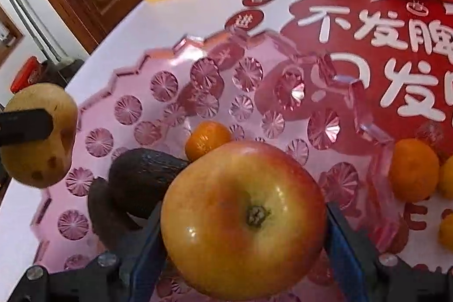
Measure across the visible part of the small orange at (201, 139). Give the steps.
Actual span ~ 3.8 cm
Opposite edges: (184, 149), (226, 126)
Span in pixels = sqrt((226 - 184)**2 + (149 - 126)**2) = 48 px
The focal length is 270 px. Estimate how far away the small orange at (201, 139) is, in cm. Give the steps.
Distance from the camera = focal length * actual span / span in pixels = 270 * 3.8 / 48 = 21.4 cm
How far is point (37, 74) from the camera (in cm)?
95.6
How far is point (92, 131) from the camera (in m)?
0.23
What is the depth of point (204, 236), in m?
0.08
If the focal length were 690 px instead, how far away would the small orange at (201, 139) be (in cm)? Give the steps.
Distance from the camera = focal length * actual span / span in pixels = 690 * 3.8 / 48 = 54.6 cm
